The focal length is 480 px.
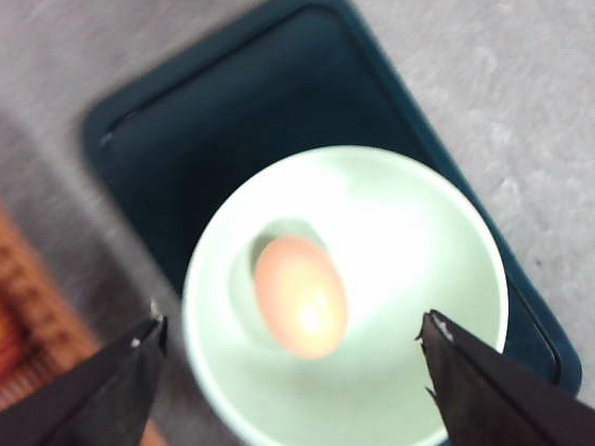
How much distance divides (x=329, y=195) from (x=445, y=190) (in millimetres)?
58

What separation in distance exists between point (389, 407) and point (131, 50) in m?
0.225

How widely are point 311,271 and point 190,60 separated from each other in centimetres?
12.8

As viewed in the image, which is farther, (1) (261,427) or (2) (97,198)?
(2) (97,198)

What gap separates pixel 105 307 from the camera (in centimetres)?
26.0

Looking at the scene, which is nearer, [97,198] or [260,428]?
[260,428]

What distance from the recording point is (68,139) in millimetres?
259

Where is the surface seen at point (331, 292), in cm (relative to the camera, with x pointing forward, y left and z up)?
(24.1, -1.7, -3.5)

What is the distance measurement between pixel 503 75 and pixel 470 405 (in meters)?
0.222

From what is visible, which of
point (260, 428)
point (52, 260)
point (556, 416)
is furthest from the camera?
point (52, 260)

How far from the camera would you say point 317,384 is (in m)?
0.247

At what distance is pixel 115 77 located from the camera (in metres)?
0.260

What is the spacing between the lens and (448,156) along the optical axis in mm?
263

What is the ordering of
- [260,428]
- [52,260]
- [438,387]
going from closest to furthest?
[438,387], [260,428], [52,260]

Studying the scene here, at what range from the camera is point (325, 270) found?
0.241 metres

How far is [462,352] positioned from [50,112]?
24.3cm

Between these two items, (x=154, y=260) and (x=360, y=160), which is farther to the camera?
(x=154, y=260)

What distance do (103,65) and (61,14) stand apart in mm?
35

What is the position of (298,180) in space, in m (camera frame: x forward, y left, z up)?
(0.230, -0.001, 0.020)

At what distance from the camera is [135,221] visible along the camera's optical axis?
25.8 cm

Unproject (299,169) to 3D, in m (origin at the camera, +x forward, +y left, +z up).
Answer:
(0.222, -0.001, 0.025)

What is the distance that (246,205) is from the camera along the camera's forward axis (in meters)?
0.222

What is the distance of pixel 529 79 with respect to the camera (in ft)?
0.887
